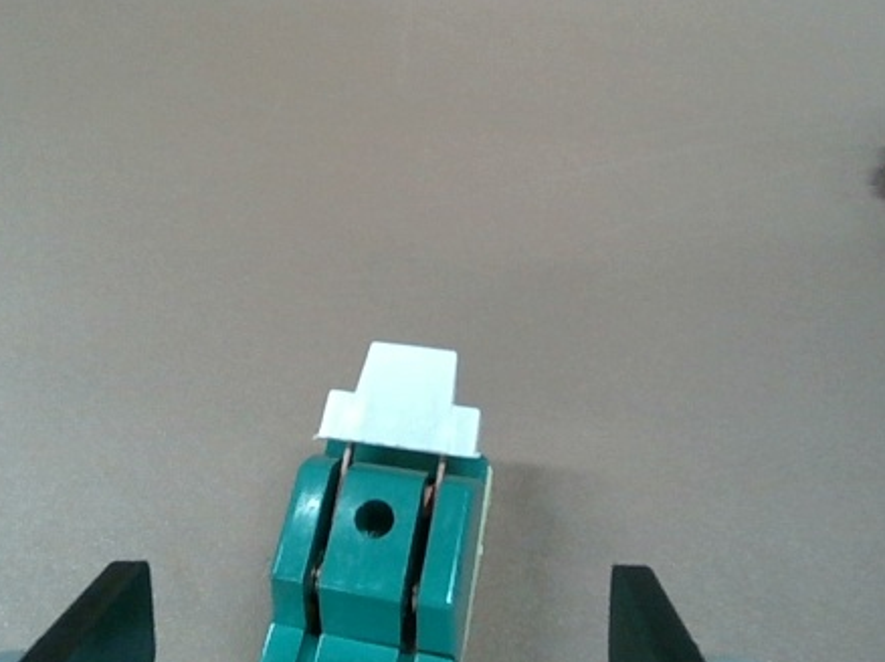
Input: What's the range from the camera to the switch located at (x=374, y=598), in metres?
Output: 0.164m
